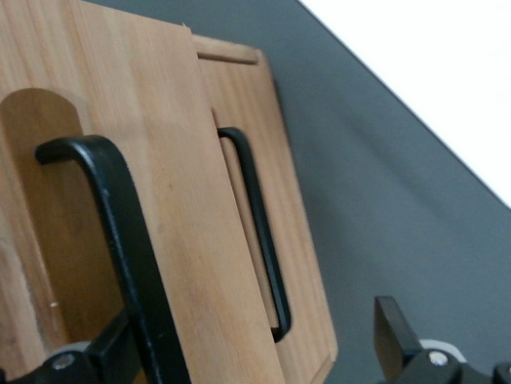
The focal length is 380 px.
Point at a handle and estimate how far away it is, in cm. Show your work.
Location: (236, 135)
Edge pixels: (230, 127), (286, 333)
Apparent span = sqrt((286 - 230)^2 + (333 - 127)^2) = 213 px
Actual span: about 16.2 cm
Distance from the camera = focal length * actual span / apparent span = 380 * 16.2 / 213 = 28.9 cm
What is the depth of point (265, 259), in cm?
28.4
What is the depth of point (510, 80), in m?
0.297
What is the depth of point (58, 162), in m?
0.142
